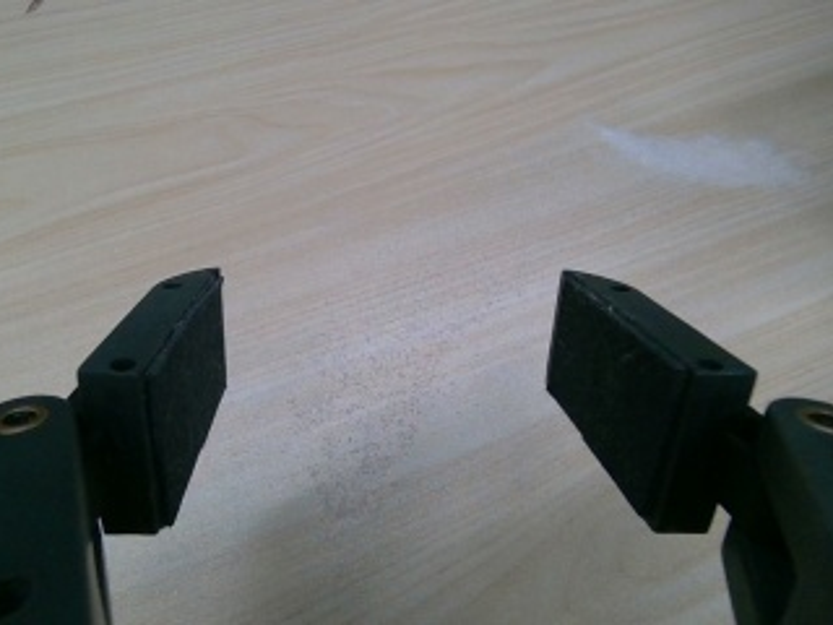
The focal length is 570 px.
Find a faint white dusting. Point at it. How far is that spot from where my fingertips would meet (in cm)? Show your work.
Where the fingertips would meet: pixel (404, 322), depth ~ 11.2 cm
Faint white dusting: pixel (732, 162), depth ~ 19.0 cm
Ahead = object depth - fingertip depth = 19.0 - 11.2 = 7.8 cm
Right of the fingertips ~ 11.8 cm
Down from the fingertips ~ -5.3 cm
Distance = sqrt(ahead**2 + right**2 + down**2) = sqrt(7.8**2 + 11.8**2 + (-5.3)**2) = 15.1 cm
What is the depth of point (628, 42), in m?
0.24
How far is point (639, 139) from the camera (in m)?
0.20
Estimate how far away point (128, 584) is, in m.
0.12
